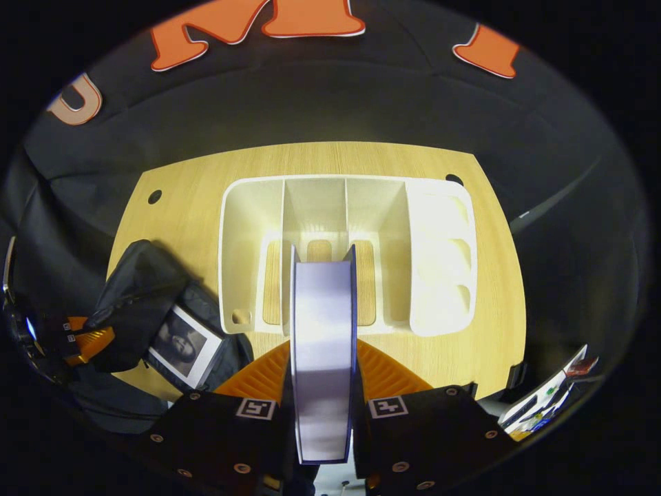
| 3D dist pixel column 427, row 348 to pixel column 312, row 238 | 33.2 centimetres. |
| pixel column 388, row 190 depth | 29.1 centimetres. |
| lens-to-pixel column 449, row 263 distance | 26.2 centimetres. |
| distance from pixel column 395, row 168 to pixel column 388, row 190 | 25.9 centimetres. |
